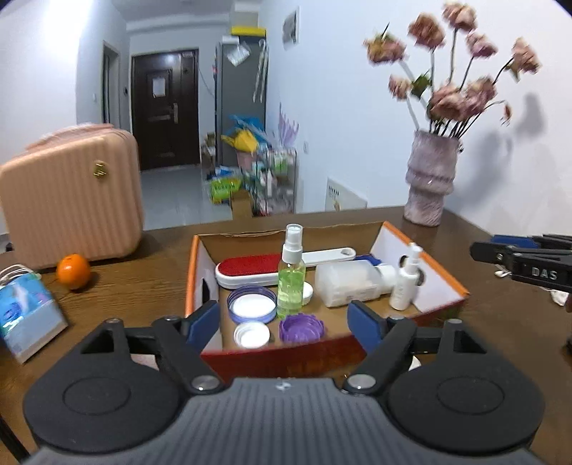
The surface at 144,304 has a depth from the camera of 339 millimeters.
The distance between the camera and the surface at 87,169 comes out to 334 millimeters.
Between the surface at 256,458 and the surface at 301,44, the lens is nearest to the surface at 256,458.
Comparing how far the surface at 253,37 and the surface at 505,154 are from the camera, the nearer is the surface at 505,154.
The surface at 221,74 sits 2394 millimeters from the camera.
